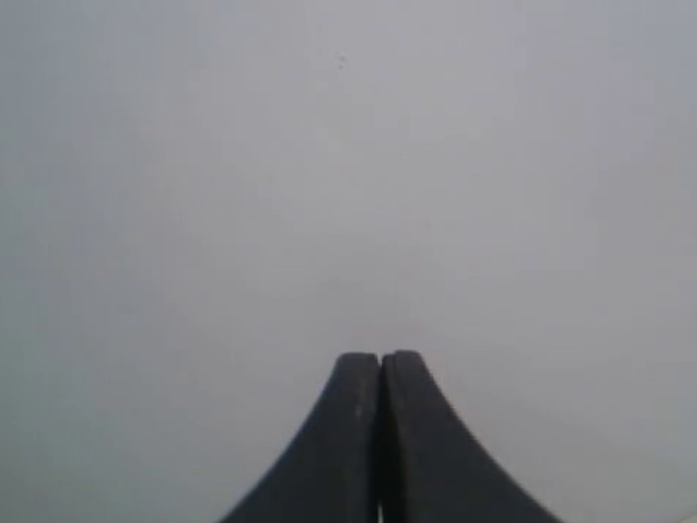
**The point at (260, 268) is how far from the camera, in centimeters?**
48.7 centimeters

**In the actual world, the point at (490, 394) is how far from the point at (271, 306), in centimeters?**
16.0 centimeters

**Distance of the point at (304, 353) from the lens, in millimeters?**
499 millimeters

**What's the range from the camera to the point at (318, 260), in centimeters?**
48.3 centimeters

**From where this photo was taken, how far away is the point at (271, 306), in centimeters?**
49.3 centimeters

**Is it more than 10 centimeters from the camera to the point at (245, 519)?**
no

